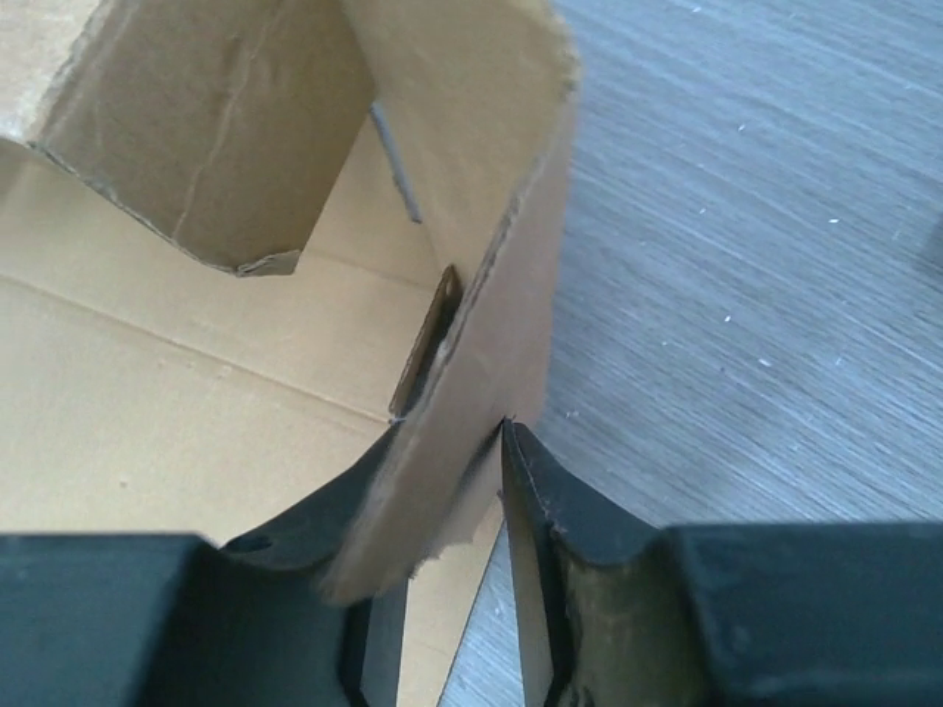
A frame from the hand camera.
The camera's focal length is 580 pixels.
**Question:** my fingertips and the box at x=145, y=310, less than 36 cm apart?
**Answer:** Yes.

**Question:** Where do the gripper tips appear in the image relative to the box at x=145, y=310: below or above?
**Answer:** Below.

